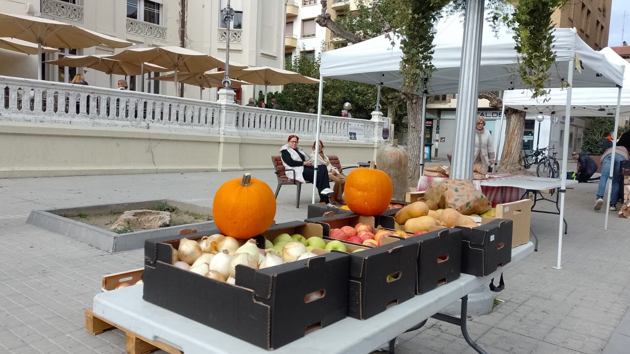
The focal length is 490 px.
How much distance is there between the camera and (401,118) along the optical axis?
35.4 m

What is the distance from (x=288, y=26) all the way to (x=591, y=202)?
1357 inches

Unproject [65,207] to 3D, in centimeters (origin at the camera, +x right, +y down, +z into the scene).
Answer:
(-350, 43, 691)

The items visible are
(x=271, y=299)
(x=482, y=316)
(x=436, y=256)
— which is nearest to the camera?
(x=271, y=299)

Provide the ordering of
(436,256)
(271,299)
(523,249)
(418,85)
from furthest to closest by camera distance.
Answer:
(418,85), (523,249), (436,256), (271,299)

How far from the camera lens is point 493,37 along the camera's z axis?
6195 mm

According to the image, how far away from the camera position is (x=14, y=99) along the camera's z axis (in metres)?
10.6

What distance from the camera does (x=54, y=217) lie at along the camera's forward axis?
6.20 meters

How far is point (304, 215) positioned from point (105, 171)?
6.34 meters

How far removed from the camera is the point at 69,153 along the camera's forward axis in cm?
1143

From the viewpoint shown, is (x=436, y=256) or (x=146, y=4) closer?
(x=436, y=256)

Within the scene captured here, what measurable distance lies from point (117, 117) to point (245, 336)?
39.2 ft

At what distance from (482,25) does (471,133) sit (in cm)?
102

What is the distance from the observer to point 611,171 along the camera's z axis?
8872mm

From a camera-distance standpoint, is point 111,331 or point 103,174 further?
point 103,174

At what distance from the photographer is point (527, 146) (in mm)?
35634

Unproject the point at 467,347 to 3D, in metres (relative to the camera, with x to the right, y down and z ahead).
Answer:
(1.07, 1.21, 3.47)

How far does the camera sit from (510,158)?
57.6 ft

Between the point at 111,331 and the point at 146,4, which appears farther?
the point at 146,4

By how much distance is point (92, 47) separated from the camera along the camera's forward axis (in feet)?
68.1

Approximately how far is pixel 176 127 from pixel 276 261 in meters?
12.3

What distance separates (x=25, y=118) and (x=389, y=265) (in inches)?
439

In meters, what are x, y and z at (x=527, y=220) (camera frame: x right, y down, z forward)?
(1.44, 0.29, 3.33)
